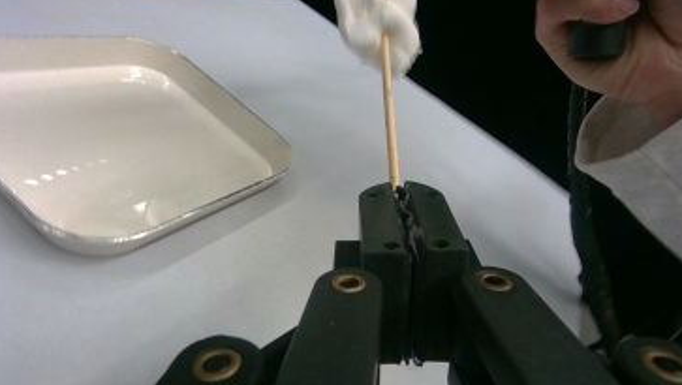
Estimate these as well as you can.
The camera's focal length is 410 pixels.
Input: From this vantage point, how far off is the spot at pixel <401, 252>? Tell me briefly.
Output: Roughly 8.1 cm from the viewpoint.
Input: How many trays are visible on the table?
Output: There is one tray visible on the table.
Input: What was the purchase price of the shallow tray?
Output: The photo cannot show this.
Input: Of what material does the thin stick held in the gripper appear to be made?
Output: The stick appears to be made of wood.
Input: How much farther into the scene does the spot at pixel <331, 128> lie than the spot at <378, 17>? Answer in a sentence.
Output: It's 20.4 cm farther away.
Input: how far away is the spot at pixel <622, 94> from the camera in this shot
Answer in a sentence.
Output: It's about 20.1 cm away.
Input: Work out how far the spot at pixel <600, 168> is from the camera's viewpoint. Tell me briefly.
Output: About 22.3 cm.
